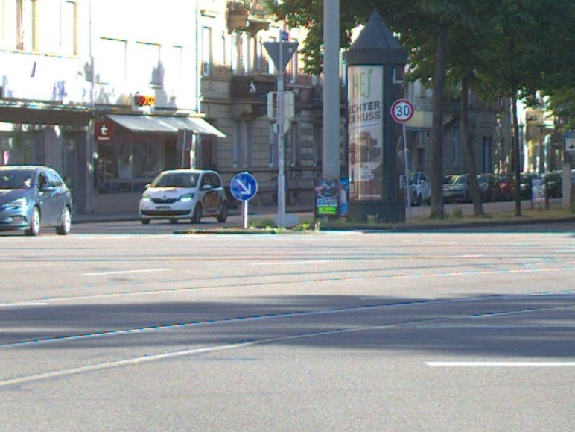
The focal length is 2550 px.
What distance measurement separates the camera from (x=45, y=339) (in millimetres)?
18874

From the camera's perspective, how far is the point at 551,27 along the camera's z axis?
74.2m

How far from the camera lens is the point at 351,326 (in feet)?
66.4

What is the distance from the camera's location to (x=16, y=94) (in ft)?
260

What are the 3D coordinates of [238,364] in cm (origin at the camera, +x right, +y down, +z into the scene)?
(-32, 97, 1678)

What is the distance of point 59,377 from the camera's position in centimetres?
1575

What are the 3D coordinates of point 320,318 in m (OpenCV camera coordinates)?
(0.27, 0.84, 21.14)

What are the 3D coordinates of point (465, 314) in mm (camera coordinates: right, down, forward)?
(1508, 825, 21580)

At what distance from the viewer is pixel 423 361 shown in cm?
1717

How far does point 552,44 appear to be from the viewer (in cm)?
7956

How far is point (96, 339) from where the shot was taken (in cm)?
1900

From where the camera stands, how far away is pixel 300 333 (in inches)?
767
